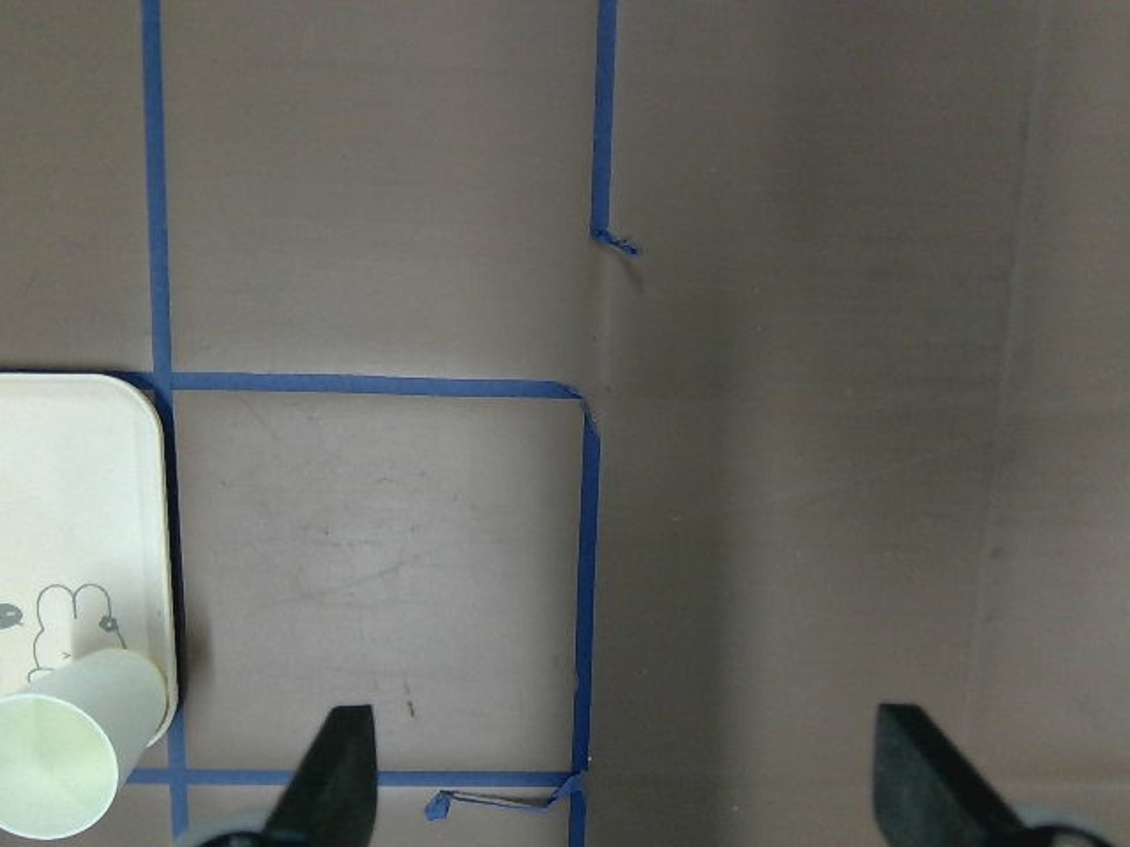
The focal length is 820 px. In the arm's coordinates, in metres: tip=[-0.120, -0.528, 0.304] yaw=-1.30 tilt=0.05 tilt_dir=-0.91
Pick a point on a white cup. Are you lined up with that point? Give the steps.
White cup: at (57, 786)
Going straight down, the gripper lands at: (568, 476)
Error right in the image ≈ -0.274 m
Error up in the image ≈ -0.151 m
Image right, in the arm's axes = (cos(yaw), sin(yaw)) = (cos(-1.30), sin(-1.30)) = (0.267, -0.964)
Image up, in the arm's axes = (-sin(yaw), cos(yaw)) = (0.964, 0.267)
Move = error right × image right + error up × image up = -0.274 × (0.267, -0.964) + (-0.151) × (0.964, 0.267) = (-0.219, 0.224) m
Target = tip + move = (-0.120, -0.528) + (-0.219, 0.224) = (-0.339, -0.304) m
Distance to move = √((-0.219)² + 0.224²) = 0.313 m
Lined up (within 0.02 m)? 0.313 ≥ 0.02, so no
